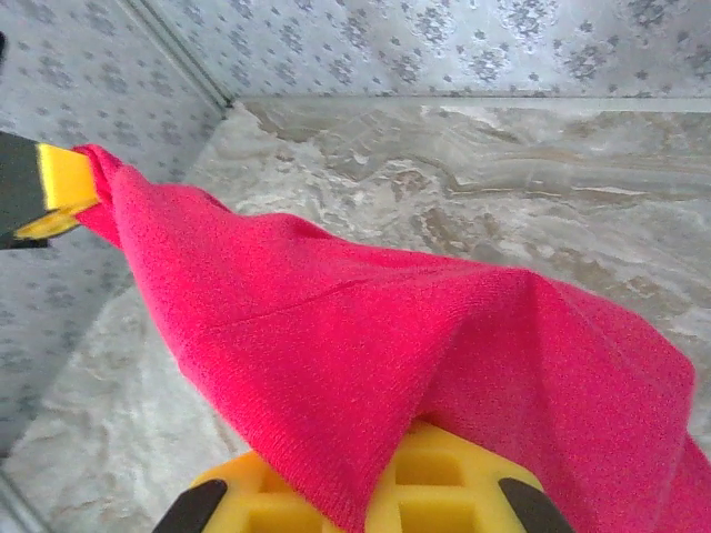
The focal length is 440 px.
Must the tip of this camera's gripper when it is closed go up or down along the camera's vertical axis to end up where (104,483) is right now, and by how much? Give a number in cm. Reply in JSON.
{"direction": "down", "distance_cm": 23.4}

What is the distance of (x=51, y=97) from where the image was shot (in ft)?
2.106

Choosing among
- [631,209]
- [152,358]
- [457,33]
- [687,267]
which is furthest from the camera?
[152,358]

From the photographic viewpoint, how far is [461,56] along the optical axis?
21.76 inches

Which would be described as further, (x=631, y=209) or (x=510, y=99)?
(x=510, y=99)

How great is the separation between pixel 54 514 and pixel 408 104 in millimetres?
719

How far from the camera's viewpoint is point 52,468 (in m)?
0.583

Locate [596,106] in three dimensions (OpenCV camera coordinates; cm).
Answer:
(27.7, -18.7, 49.9)

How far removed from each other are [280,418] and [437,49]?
593 mm

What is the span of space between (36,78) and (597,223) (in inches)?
30.16

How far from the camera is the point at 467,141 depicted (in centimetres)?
55.2

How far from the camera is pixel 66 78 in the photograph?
2.137ft

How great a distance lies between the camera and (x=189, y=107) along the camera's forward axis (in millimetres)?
830

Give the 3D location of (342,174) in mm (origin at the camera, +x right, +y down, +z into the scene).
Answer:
(-20, -131, 616)

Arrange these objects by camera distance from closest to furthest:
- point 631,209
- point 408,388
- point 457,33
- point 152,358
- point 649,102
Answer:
point 408,388 < point 631,209 < point 649,102 < point 457,33 < point 152,358

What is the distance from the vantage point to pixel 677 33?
1.393ft

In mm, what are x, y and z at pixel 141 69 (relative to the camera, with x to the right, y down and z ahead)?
(-372, -342, 742)

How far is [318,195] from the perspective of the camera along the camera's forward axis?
0.617m

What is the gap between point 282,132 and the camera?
2.356 ft

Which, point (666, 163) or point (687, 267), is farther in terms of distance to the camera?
point (666, 163)

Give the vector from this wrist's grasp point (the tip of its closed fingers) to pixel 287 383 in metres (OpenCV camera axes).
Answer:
(-0.012, -0.016, -0.023)

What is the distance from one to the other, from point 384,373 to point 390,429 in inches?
0.40

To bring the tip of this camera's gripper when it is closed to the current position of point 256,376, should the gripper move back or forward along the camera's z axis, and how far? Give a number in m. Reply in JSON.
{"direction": "back", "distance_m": 0.023}

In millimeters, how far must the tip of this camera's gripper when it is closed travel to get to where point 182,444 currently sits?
503

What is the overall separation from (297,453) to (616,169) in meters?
0.500

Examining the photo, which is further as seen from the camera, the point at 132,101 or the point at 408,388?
the point at 132,101

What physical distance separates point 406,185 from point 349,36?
0.769 feet
